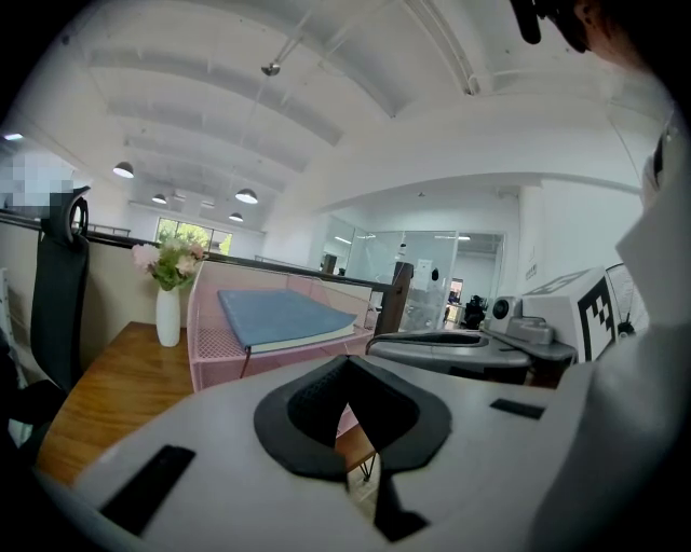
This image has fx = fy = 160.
**How far is the spot at (455, 260) from where the picture was taken, in m? Roughly is fine. Tell me briefly.**
Roughly 2.8 m from the viewpoint.

**Quick check: how far is the spot at (243, 150) from the spot at (322, 126), in m? Roughly is fine. Answer in a sentence.**
It comes to 1.9 m.

**How far does the spot at (455, 260) sit from the spot at (357, 145), in m? Roughly is fine. Tell me briefly.**
Best guess: 2.8 m.

